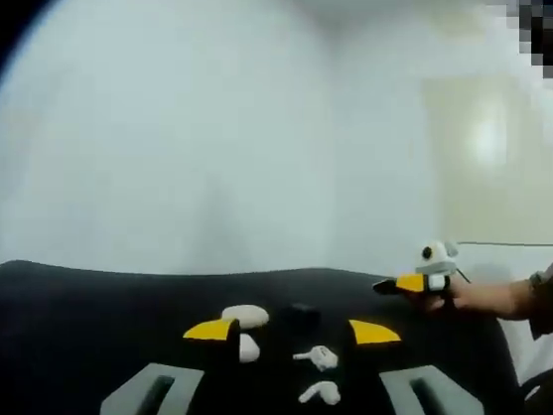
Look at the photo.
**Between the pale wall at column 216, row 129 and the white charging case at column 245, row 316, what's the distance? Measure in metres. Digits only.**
0.582

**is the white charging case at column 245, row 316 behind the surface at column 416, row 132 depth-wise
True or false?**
false

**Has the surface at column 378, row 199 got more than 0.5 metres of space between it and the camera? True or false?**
true

